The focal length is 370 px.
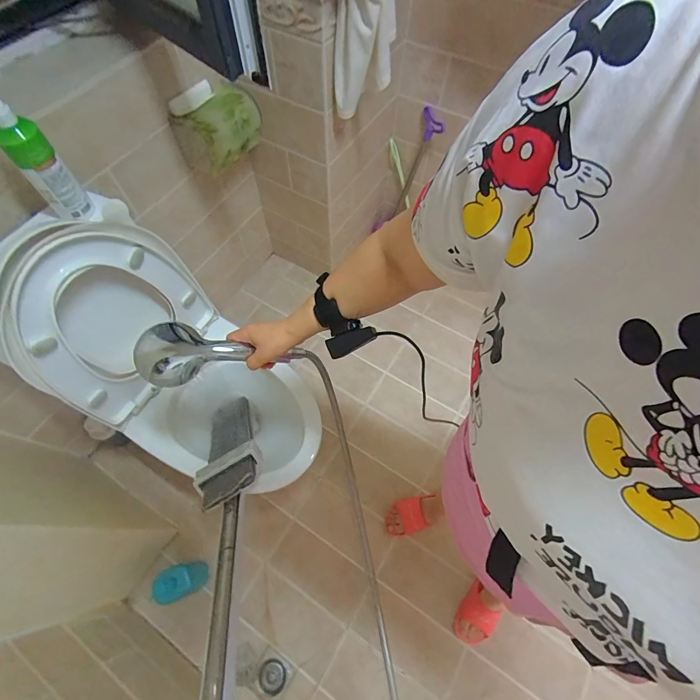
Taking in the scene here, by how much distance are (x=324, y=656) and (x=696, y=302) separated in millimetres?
1217

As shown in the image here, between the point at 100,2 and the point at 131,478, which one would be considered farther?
the point at 131,478

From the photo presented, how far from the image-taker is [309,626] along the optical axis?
3.390ft

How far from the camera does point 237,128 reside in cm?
92.7

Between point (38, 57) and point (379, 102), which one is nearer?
point (38, 57)

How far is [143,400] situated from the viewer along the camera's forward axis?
2.863 ft

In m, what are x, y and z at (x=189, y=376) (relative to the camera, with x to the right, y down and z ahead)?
(-0.248, 0.040, 0.551)

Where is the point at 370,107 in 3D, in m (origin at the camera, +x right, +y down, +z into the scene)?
(0.058, -0.737, 1.107)

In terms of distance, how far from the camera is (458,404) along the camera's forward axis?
1345mm

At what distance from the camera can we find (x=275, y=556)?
109.7cm

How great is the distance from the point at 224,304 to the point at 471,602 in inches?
50.35

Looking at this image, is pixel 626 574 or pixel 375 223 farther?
pixel 375 223

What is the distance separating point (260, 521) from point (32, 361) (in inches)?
31.02

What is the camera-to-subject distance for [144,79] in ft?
2.58

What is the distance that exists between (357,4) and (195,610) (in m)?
1.59

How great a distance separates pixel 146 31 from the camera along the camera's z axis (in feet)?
2.46

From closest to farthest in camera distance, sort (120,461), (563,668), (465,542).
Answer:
(465,542) < (563,668) < (120,461)

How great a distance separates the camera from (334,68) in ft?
2.82

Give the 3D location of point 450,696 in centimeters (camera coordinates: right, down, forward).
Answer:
(26.2, 91.3, 98.2)

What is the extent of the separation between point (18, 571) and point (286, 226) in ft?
3.92

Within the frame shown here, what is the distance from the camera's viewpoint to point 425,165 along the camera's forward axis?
1381 millimetres

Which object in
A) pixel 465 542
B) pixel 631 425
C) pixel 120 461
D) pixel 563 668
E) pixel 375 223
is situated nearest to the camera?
pixel 631 425

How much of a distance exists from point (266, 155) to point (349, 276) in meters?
0.89
